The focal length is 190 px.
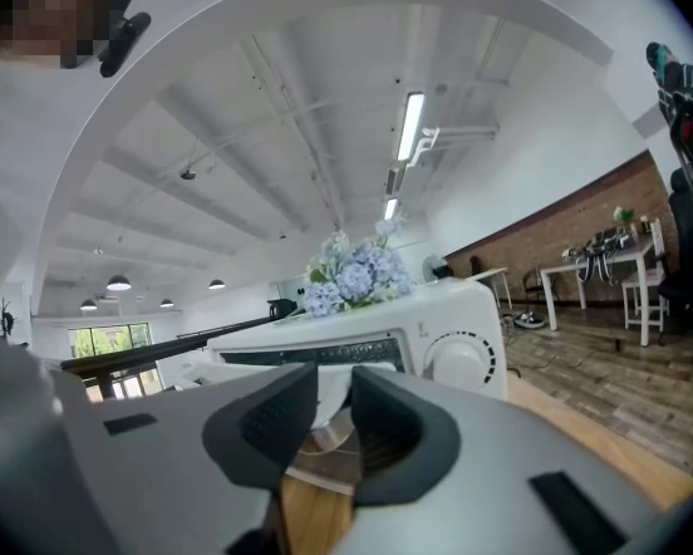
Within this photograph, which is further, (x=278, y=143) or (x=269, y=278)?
(x=269, y=278)

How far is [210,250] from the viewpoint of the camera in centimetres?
508.2

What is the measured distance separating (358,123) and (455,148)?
201.4cm

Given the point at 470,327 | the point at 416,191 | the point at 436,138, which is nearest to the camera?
the point at 470,327

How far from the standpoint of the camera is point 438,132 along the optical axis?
6.665 feet

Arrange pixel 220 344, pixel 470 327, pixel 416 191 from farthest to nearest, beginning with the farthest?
pixel 416 191, pixel 220 344, pixel 470 327

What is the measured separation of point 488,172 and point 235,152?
174.74 inches

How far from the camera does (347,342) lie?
0.570 feet

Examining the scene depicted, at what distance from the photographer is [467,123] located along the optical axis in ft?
7.796

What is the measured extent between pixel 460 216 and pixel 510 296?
7.222ft

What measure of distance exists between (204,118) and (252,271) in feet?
16.234

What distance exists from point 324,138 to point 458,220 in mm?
3653

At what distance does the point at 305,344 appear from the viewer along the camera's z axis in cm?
19.4

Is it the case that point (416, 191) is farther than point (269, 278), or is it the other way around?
point (269, 278)

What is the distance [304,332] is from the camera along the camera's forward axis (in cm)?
18.7

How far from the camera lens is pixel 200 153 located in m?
2.168

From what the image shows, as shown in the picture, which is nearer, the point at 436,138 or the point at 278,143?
the point at 436,138

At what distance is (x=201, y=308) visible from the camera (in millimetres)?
5901

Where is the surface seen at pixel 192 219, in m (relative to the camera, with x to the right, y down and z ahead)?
(-3.782, -1.412, 3.731)

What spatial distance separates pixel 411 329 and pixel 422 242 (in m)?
6.108

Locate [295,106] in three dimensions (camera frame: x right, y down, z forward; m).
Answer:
(-0.621, -2.135, 1.799)

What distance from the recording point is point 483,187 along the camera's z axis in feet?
9.915

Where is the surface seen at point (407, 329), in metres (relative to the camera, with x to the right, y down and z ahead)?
(0.048, 0.041, 0.143)
